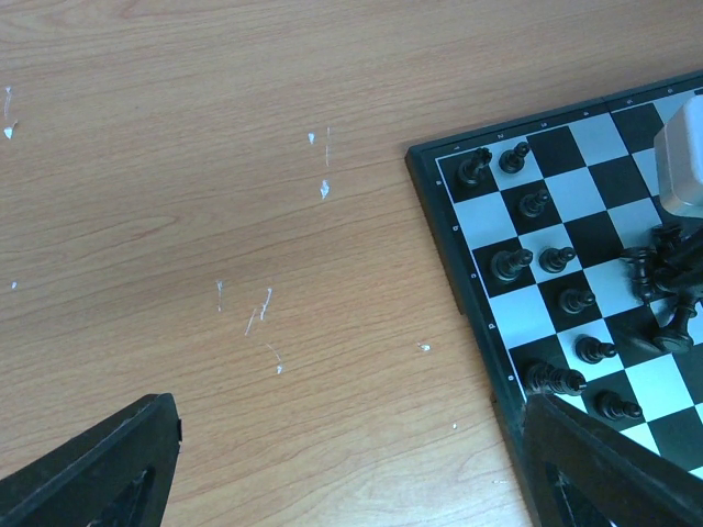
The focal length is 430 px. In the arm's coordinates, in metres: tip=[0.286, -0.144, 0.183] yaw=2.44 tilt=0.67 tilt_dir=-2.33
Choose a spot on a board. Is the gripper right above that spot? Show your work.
Board: at (591, 156)
Spot straight below the gripper: (337, 387)
Error right in the image ≈ 0.167 m
Error up in the image ≈ 0.148 m
Image right, in the arm's axes = (cos(yaw), sin(yaw)) = (cos(2.44), sin(2.44)) = (-0.764, 0.645)
Image up, in the arm's axes = (-sin(yaw), cos(yaw)) = (-0.645, -0.764)
Move = error right * image right + error up * image up = 0.167 * (-0.764, 0.645) + 0.148 * (-0.645, -0.764) = (-0.223, -0.005) m
New position = tip + move = (0.286, -0.144) + (-0.223, -0.005) = (0.063, -0.149) m
Distance to move = sqrt((-0.223)^2 + (-0.005)^2) = 0.223 m
Lined up (within 0.02 m)? 0.223 >= 0.02, so no
